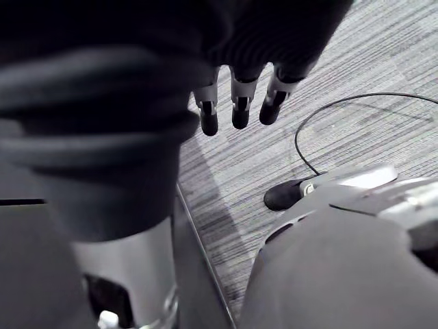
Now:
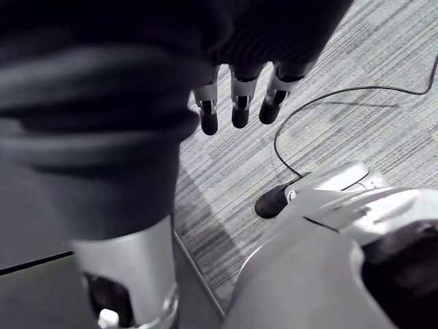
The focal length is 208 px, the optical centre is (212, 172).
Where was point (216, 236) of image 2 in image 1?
[220, 219]
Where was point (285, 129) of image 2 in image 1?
[309, 124]
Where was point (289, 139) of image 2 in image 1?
[312, 135]
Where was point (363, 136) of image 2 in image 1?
[390, 144]
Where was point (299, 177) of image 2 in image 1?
[315, 174]
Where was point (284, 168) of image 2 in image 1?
[301, 163]
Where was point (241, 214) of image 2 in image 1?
[249, 202]
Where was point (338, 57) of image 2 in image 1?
[380, 58]
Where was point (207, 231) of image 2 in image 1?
[211, 212]
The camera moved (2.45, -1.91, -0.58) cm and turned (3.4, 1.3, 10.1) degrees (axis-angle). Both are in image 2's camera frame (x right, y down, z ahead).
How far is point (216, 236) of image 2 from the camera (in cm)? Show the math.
Match in image 1: (220, 219)
Lens distortion: small
Corrected for the turn = (220, 219) rotated by (-3.4, -1.3, -10.1) degrees = (225, 230)
Parallax in x = 225 - 216 = 9 px, too small to triangulate
Estimated depth ~ 62.8 cm
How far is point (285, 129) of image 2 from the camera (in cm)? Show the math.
Match in image 1: (309, 124)
Lens distortion: small
Corrected for the turn = (309, 124) rotated by (-3.4, -1.3, -10.1) degrees = (293, 122)
Parallax in x = 293 - 285 = 8 px, too small to triangulate
Estimated depth ~ 58.8 cm
